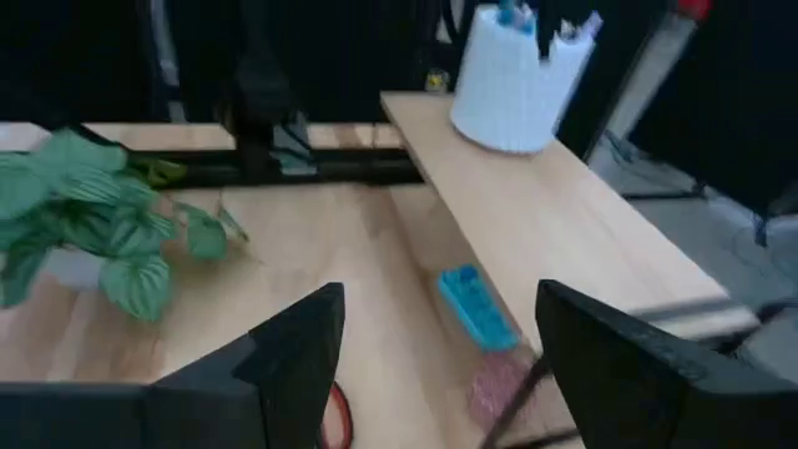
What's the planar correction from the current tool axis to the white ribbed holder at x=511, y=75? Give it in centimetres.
right 9.7, up 5.7
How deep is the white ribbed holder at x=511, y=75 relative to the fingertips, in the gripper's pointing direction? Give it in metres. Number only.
0.326
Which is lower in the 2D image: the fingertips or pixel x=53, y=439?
pixel x=53, y=439
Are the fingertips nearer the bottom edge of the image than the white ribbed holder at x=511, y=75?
yes
